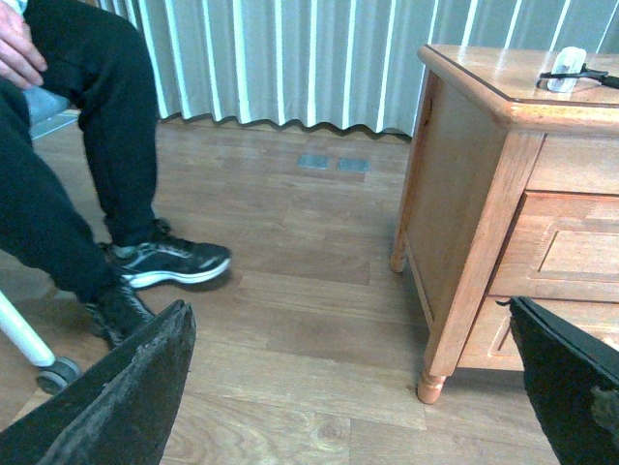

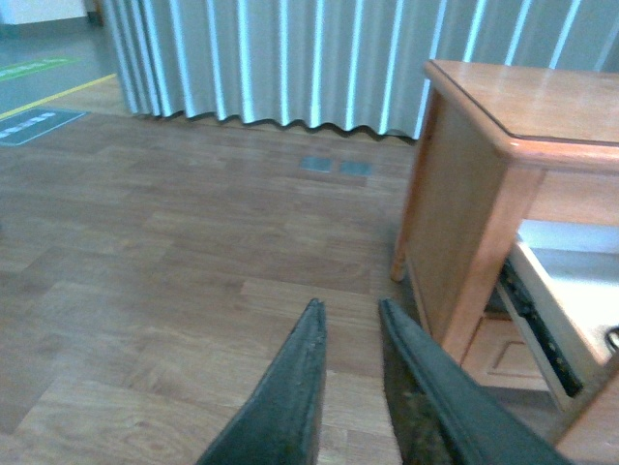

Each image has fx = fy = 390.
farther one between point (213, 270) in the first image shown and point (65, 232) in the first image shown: point (213, 270) in the first image shown
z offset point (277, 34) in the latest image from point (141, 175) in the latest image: 23 cm
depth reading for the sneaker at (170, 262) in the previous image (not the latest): 90 cm
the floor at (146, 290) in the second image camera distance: 93 cm
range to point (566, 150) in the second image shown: 37 cm
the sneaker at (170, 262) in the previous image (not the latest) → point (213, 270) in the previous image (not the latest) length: 10 cm
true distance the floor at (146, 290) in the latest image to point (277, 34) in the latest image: 133 cm
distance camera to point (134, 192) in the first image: 83 cm
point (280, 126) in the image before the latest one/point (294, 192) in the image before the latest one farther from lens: point (280, 126) in the image before the latest one
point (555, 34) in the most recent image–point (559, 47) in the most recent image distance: 5 cm
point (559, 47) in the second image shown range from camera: 143 cm
